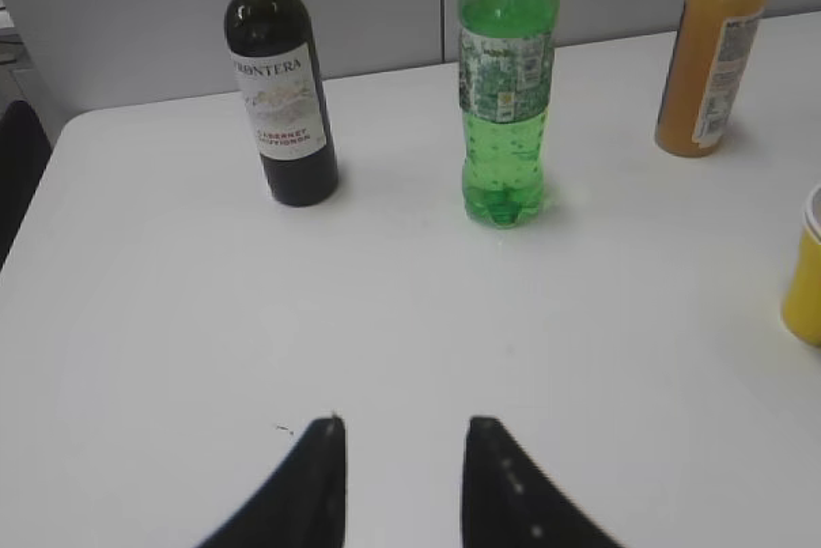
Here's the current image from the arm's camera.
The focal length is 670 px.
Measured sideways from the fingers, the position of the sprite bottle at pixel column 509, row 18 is 67 millimetres right.
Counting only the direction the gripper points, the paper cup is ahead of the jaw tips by 287 millimetres.
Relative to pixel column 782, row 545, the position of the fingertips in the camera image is higher.
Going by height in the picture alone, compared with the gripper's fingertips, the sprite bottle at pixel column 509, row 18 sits higher.
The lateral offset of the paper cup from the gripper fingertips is 250 millimetres right.
